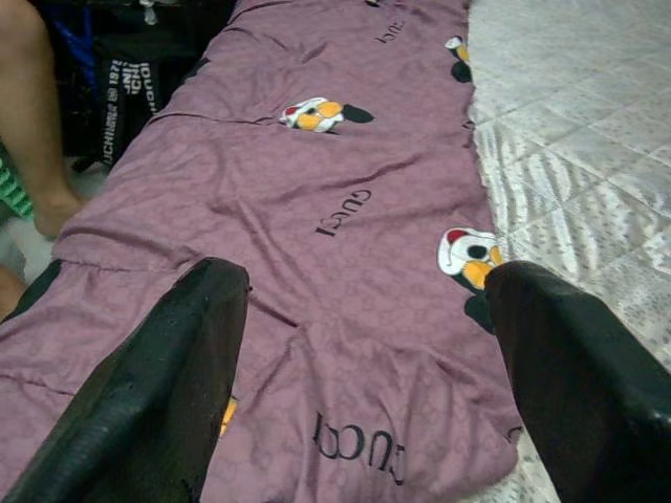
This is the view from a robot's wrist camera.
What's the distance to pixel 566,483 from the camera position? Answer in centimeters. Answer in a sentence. The camera is separated from pixel 566,483 by 7.1 centimeters.
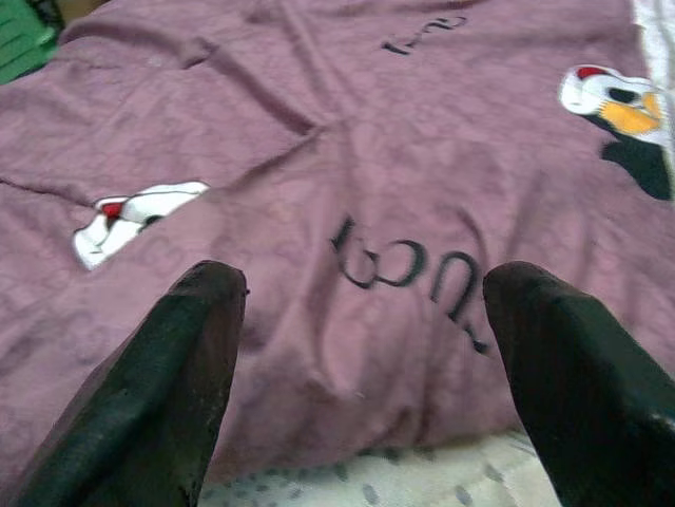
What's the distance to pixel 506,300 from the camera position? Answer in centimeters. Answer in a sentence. The camera is separated from pixel 506,300 by 9.2 centimeters.
